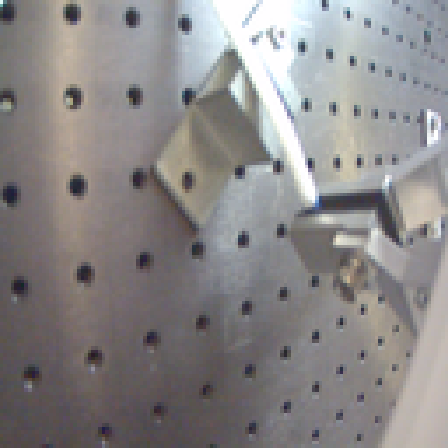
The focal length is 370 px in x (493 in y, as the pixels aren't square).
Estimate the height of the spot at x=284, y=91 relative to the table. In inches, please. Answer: 1.1
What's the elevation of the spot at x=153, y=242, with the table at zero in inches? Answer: 0.0
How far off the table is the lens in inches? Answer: 5.2
